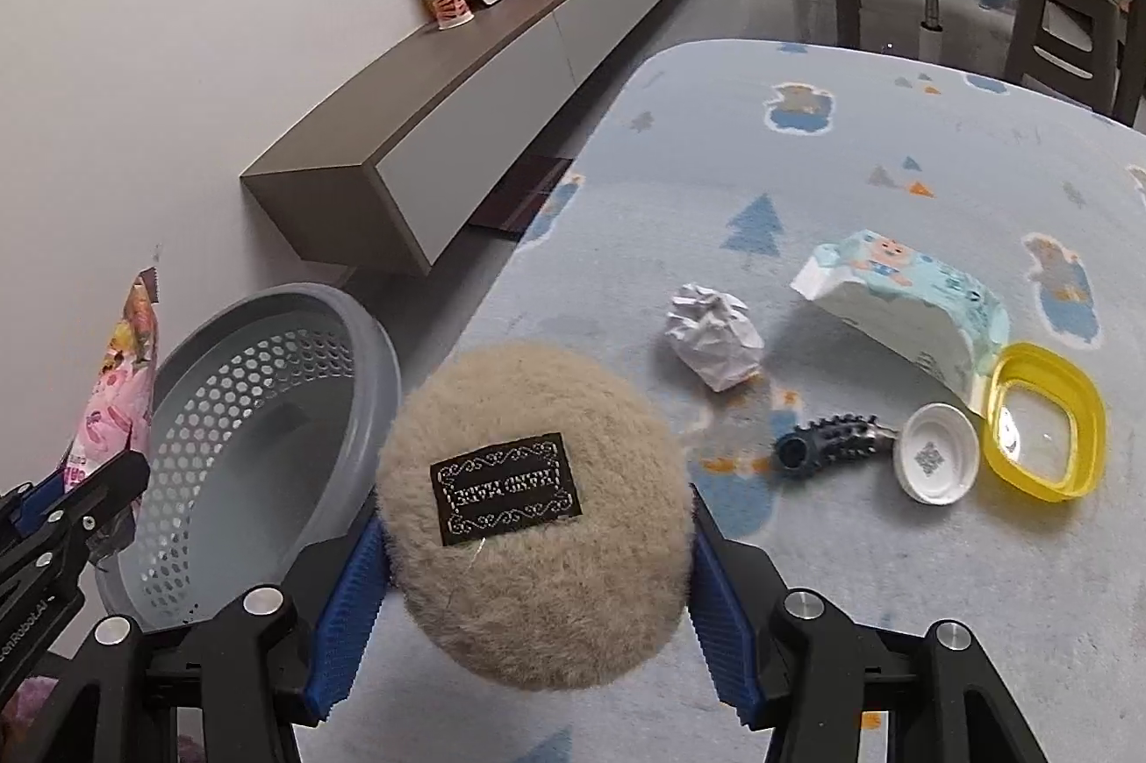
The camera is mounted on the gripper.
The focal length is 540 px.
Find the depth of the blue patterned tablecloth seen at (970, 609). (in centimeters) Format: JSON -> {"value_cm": 14.1}
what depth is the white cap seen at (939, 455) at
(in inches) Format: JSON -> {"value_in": 6.9}
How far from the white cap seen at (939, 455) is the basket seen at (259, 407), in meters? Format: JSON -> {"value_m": 0.472}
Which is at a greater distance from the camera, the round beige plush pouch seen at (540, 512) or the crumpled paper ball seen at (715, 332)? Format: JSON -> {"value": "crumpled paper ball"}
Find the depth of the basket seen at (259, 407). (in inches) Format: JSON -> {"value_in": 16.6}
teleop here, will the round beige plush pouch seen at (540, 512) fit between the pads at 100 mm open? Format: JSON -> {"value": true}
